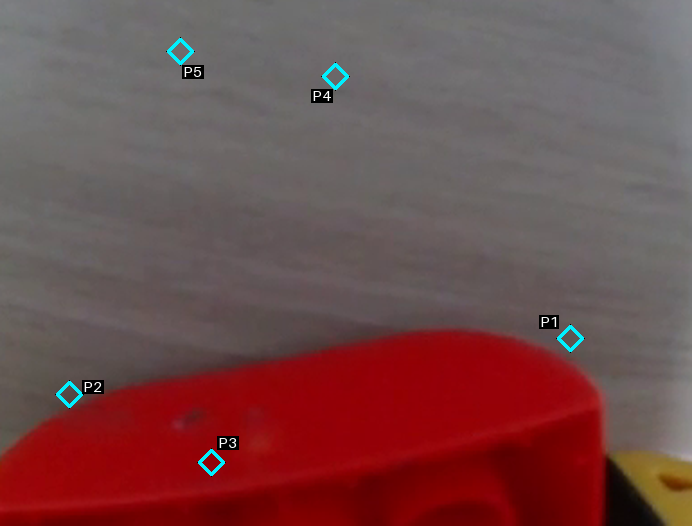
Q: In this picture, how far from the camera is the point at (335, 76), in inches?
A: 2.8 in
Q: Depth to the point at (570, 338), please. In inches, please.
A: 3.5 in
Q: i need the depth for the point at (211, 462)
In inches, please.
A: 2.6 in
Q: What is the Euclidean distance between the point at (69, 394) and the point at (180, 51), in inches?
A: 1.7 in
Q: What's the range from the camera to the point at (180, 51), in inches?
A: 2.7 in
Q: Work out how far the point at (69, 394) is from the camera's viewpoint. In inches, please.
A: 3.4 in
